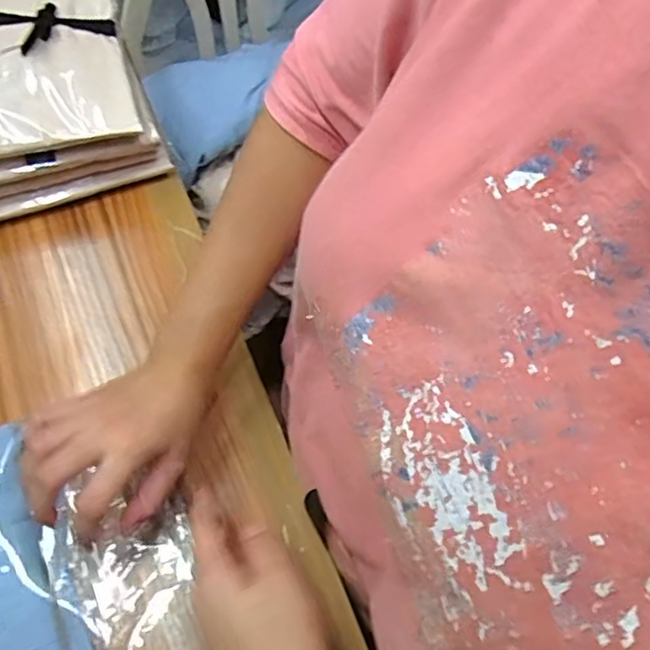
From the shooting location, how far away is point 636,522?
0.174 m

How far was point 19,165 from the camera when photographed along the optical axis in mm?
509

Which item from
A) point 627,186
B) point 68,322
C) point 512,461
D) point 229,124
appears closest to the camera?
point 627,186

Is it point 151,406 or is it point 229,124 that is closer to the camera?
point 151,406

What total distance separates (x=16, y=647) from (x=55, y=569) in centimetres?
4.8

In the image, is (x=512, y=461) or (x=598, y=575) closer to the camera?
(x=598, y=575)

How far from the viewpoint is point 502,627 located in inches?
7.96

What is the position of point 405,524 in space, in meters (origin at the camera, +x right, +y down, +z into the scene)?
(0.028, 0.072, 0.236)

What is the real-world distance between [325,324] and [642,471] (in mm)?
130

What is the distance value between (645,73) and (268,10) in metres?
1.776

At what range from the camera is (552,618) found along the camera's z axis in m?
0.192

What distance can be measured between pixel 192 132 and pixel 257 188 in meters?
0.463

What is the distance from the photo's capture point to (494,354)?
213mm

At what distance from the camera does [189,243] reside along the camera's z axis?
1.853 feet

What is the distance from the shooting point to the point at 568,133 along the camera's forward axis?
18.4 cm

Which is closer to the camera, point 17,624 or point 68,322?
point 17,624

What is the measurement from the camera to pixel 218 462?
48.4cm

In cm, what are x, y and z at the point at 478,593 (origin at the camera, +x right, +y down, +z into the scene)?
(4.8, 8.4, 20.9)

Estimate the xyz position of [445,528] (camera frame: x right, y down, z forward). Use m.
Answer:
(0.040, 0.068, 0.220)

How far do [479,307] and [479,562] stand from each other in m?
0.081

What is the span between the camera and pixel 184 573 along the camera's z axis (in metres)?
0.449

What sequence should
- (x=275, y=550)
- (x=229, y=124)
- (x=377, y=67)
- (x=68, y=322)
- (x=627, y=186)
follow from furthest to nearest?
(x=229, y=124), (x=68, y=322), (x=275, y=550), (x=377, y=67), (x=627, y=186)

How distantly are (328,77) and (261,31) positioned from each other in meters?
1.527
